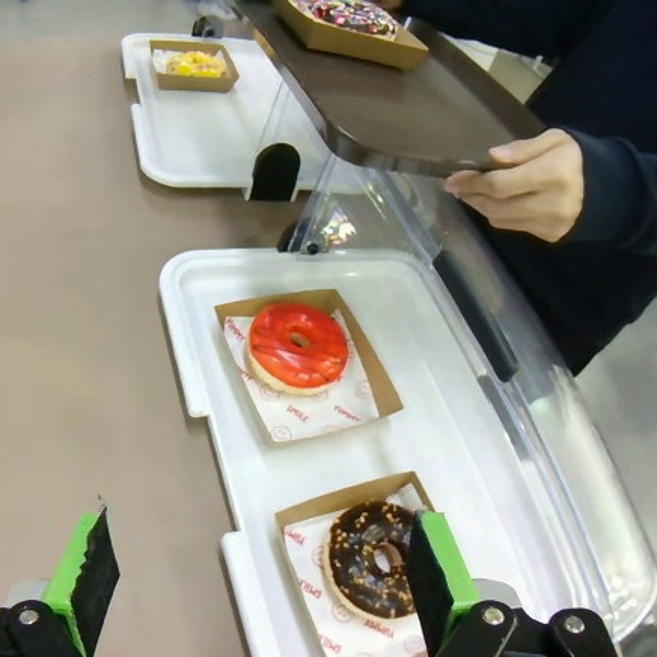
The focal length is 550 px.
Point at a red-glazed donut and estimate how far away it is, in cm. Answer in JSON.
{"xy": [297, 342], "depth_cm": 47.6}
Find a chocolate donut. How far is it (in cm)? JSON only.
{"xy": [374, 528], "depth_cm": 39.1}
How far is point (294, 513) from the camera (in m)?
0.400
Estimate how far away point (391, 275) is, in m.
0.591
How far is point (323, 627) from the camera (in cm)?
36.2
